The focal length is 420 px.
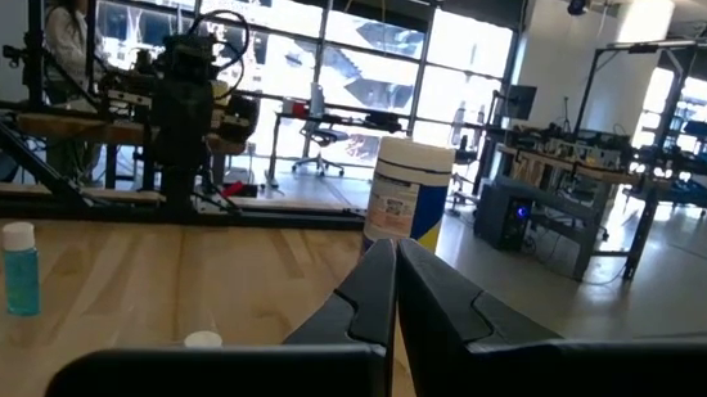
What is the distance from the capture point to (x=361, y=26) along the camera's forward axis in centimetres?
449.1

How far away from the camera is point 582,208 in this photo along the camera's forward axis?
300.8cm

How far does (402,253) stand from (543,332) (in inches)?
1.51

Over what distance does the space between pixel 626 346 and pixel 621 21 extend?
20.096 ft

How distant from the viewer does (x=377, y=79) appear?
15.245 feet

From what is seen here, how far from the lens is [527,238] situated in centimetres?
343.5

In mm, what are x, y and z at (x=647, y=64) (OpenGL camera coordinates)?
(2580, 1173, -3564)

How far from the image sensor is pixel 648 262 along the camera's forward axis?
3.533 meters

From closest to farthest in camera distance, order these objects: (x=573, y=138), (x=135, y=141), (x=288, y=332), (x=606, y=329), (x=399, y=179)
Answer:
(x=288, y=332)
(x=399, y=179)
(x=135, y=141)
(x=606, y=329)
(x=573, y=138)

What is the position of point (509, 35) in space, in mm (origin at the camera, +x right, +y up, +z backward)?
(1843, 1927, -4843)

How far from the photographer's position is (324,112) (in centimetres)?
437.2

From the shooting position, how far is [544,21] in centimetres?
469.7

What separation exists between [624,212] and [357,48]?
9.946 ft

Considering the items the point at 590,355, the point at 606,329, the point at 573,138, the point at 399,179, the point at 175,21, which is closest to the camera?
the point at 590,355

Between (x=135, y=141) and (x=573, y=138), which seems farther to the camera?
(x=573, y=138)

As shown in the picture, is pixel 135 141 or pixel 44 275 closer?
pixel 44 275

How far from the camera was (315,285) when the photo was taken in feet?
1.827

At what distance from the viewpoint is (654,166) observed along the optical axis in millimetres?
2922

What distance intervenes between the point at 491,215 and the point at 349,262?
119.71 inches

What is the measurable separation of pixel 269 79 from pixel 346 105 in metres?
0.854

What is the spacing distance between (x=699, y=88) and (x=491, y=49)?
7.955 ft

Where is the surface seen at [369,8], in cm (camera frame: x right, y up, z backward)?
(17.3, 205.5, -446.6)
